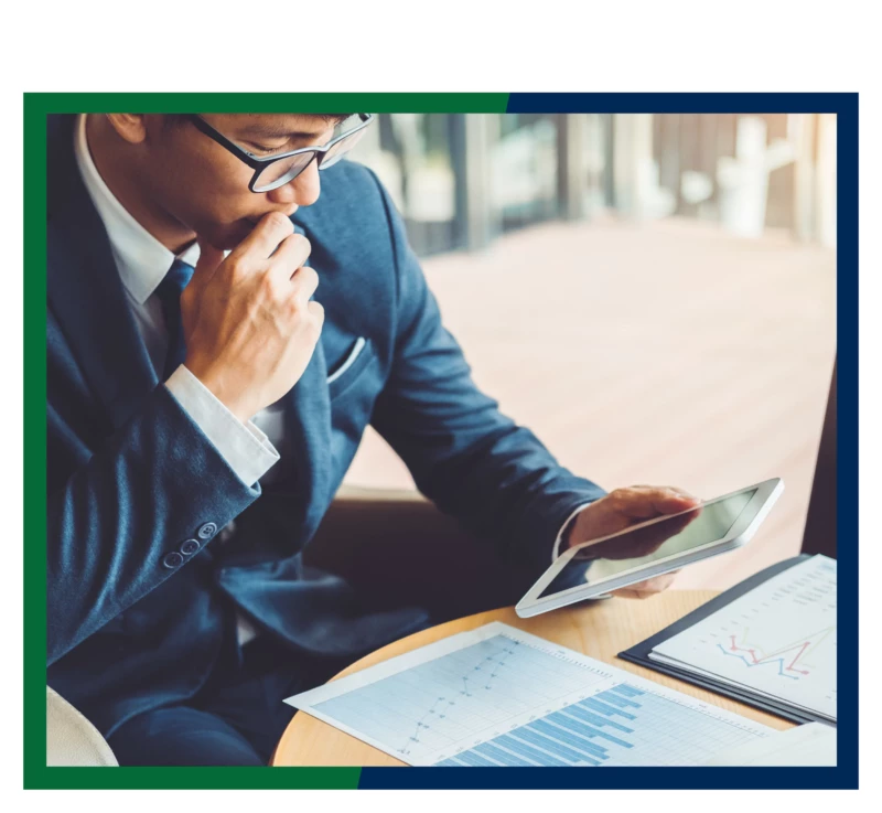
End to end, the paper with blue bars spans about 34.2 cm.
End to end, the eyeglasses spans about 11.7 cm.
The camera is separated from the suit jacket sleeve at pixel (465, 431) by 133.9 cm.
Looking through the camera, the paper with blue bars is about 114.6 cm away.
